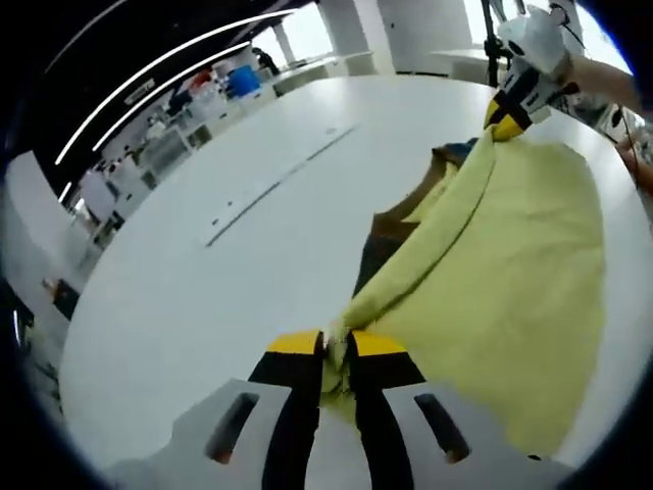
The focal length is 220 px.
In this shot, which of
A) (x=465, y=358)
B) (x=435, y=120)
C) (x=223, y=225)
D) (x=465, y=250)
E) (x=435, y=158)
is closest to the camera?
(x=465, y=358)

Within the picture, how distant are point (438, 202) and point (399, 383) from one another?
0.423 feet

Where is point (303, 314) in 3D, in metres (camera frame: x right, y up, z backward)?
(-0.022, -0.052, -0.142)

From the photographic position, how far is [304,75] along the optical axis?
7.371ft

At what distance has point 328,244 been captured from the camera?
175 mm

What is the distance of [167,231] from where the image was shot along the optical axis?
29.5 centimetres

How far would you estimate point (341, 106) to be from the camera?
0.41 meters

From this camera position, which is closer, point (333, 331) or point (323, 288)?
point (333, 331)

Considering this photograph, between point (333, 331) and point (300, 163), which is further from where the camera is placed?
point (300, 163)

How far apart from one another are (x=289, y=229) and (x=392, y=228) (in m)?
0.10

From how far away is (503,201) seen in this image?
0.14 meters

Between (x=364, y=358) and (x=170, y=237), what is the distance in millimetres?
345

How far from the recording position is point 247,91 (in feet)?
5.93

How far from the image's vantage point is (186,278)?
0.20 m

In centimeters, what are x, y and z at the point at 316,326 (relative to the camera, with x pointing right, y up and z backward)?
(-1.2, -5.7, -13.4)

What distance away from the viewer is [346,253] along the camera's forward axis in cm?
16.5

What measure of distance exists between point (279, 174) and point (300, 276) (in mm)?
170
